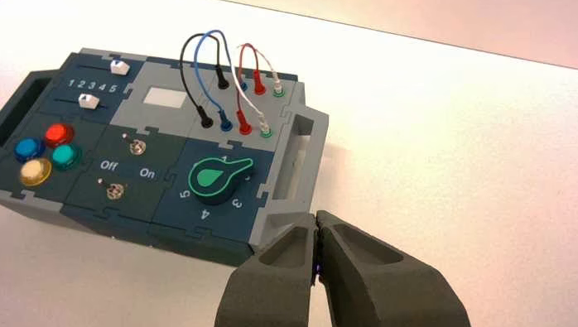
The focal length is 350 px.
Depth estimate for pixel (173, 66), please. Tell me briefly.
Its depth is about 444 mm.

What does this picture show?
A dark gripper is near a grey and dark blue control board with sliders, coloured buttons, toggle switches, a green-marked knob and plugged-in wires, all on a pale surface.

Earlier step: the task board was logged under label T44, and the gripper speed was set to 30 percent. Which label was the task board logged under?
The task board was logged under label T44.

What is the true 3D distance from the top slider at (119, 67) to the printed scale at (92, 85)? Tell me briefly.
Looks like 43 mm.

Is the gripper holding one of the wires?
No, it isn't.

